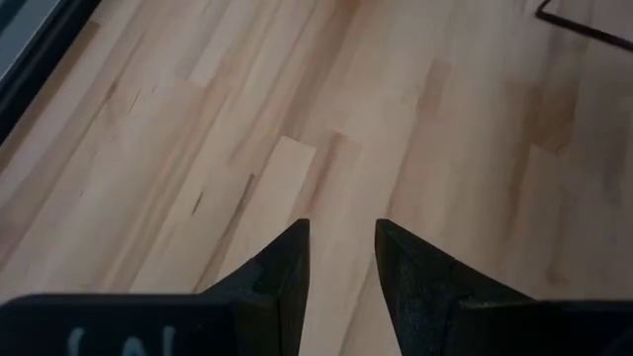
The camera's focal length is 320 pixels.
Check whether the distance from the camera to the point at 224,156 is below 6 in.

no

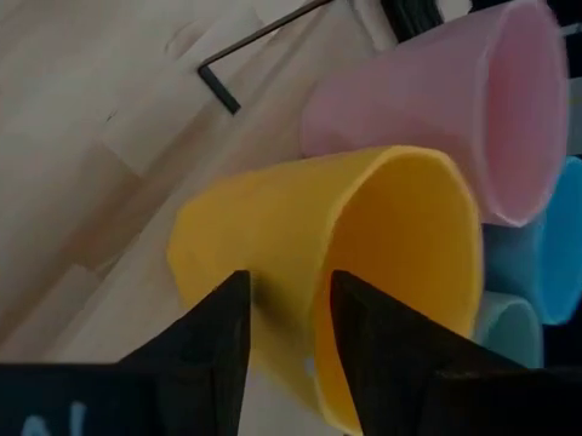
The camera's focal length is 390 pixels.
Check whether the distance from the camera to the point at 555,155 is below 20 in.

yes

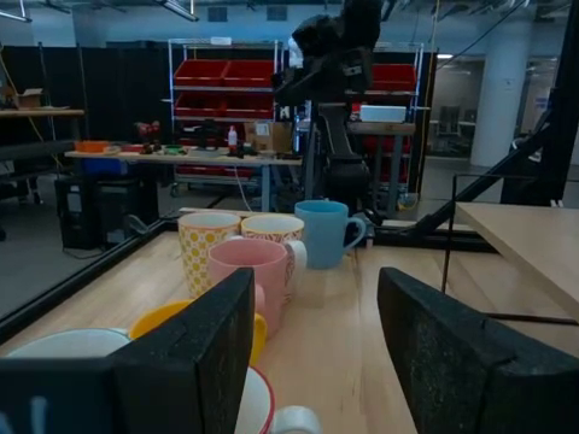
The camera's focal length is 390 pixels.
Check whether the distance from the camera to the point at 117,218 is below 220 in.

yes

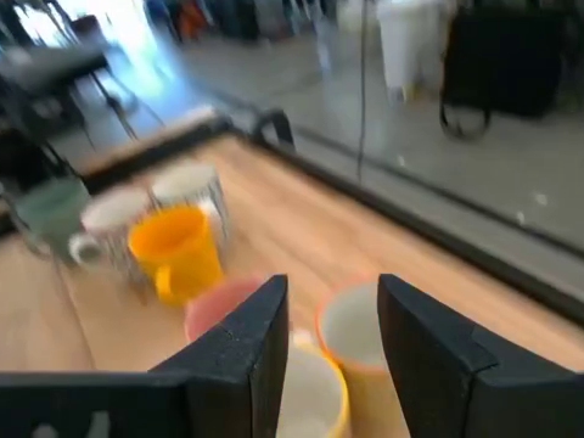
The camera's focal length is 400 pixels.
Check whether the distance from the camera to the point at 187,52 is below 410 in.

yes

